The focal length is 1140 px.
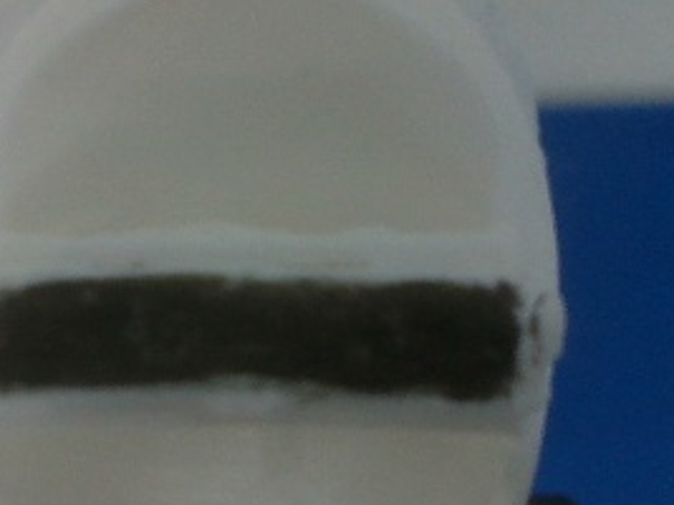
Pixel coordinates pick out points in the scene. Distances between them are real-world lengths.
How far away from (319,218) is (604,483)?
4.01 inches

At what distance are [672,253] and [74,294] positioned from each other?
0.356 feet

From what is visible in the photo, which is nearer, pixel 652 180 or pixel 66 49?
pixel 66 49

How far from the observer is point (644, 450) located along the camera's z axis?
0.183 metres

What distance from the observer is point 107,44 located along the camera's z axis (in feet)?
0.337

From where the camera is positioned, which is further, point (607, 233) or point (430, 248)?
point (607, 233)

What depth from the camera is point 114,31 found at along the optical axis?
4.07 inches

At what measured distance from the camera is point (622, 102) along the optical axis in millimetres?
172

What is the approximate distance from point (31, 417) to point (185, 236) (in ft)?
0.067

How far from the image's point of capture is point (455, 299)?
9.9 cm

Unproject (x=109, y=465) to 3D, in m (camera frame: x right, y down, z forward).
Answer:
(-0.019, 0.018, 0.095)

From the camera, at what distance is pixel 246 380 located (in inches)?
3.76

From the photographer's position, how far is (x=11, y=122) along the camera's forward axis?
10.1 centimetres

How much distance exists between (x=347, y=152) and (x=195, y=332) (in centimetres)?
2.1

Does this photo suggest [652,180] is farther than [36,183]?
Yes

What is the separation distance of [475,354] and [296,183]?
21mm

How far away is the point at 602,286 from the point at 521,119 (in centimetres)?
2.8

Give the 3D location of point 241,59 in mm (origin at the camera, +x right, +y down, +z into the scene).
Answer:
(-9, -17, 104)

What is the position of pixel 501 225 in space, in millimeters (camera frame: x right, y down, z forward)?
(24, -4, 173)

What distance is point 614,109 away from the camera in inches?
6.78

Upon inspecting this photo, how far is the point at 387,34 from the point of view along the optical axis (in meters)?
0.107
